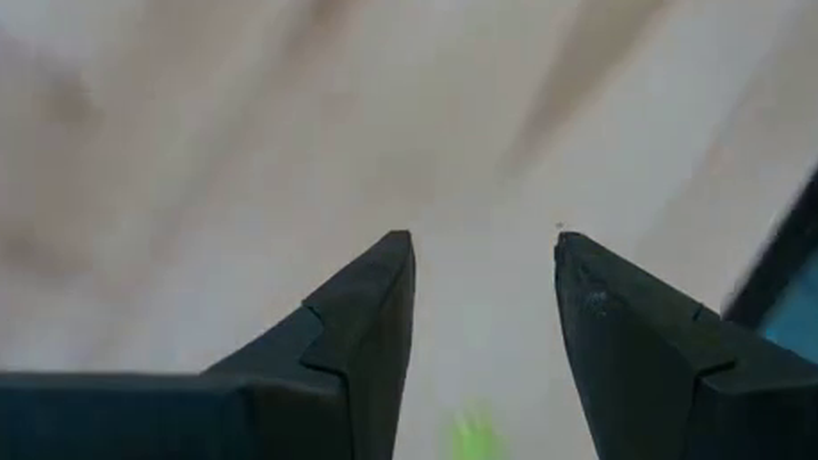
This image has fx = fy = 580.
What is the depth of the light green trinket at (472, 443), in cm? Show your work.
Actual span ~ 2.3 cm
Opposite edges: (449, 443), (501, 443)
Span in pixels = 501 - 449 = 52 px
Distance = focal length * actual span / span in pixels = 580 * 2.3 / 52 = 25.7 cm
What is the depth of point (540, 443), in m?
0.257
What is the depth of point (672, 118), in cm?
25.6
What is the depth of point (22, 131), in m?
0.217
